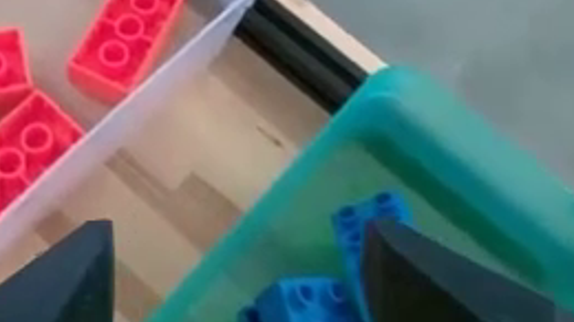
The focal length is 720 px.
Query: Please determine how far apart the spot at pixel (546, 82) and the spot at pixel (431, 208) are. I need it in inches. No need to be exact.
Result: 49 inches
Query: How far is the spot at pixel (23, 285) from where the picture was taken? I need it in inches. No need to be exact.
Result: 3 inches
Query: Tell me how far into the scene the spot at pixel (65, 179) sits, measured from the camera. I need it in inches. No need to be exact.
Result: 11 inches
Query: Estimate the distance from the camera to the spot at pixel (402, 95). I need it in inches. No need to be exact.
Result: 12 inches
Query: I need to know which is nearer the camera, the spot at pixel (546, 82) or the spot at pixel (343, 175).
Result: the spot at pixel (343, 175)
